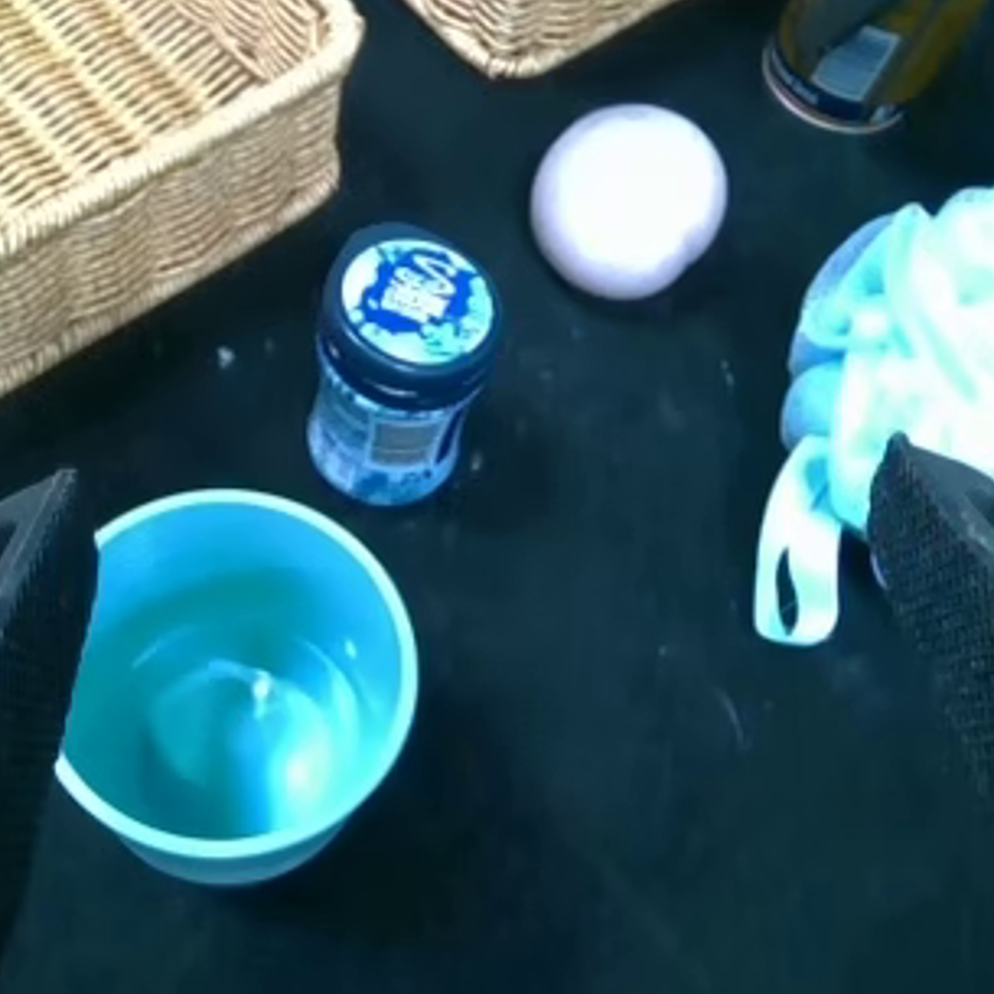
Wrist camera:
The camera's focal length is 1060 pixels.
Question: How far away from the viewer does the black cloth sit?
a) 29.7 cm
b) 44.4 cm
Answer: a

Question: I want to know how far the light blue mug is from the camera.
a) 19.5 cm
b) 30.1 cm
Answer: b

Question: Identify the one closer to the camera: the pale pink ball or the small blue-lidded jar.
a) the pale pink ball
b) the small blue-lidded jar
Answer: b

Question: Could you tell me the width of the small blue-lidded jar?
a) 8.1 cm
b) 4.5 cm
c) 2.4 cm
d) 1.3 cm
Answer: b

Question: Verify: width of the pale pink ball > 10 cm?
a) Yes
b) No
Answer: b

